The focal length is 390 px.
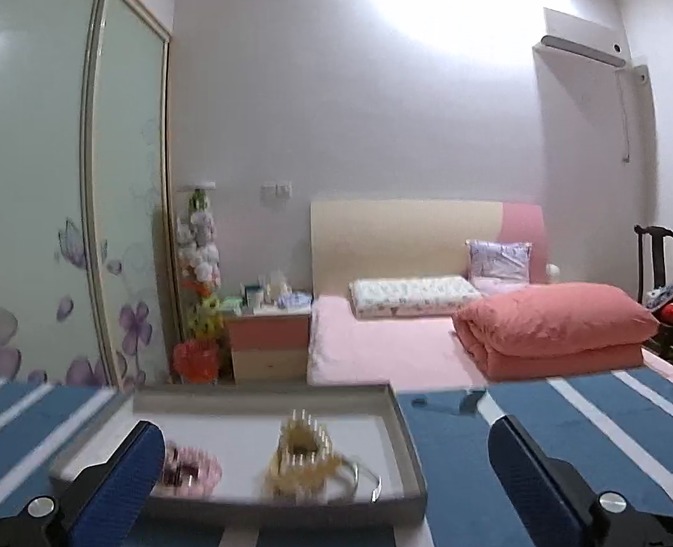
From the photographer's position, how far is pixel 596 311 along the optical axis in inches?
43.81

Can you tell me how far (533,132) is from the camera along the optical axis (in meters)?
2.237

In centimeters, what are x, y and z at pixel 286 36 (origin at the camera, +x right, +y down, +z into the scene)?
(-30.0, -150.5, 213.4)

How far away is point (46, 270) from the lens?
113.1 centimetres

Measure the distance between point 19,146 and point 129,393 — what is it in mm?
1129

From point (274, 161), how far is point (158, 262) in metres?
0.897

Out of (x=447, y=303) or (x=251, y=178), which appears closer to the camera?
(x=447, y=303)

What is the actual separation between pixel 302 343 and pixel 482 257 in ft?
3.703

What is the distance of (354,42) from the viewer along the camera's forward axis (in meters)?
2.150

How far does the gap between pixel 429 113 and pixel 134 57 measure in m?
1.743

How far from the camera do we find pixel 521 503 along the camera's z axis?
0.078m

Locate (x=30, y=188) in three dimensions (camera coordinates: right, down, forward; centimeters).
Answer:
(-104.8, -32.3, 102.3)

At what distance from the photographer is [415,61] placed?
7.128 ft

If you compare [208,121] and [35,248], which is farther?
[208,121]

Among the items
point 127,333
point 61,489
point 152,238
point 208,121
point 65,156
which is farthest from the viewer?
point 208,121

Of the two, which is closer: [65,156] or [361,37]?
[65,156]

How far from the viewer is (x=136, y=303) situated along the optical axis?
70.88 inches

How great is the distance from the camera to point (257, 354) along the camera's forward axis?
202.9 cm

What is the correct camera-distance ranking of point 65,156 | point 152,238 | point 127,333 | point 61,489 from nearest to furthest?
point 61,489 → point 65,156 → point 127,333 → point 152,238

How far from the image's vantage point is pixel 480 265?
2157 mm

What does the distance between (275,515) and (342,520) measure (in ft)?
0.160

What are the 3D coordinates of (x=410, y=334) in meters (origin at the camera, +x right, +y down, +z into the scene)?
(0.314, 0.255, 1.628)

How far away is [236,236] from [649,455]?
2.253m
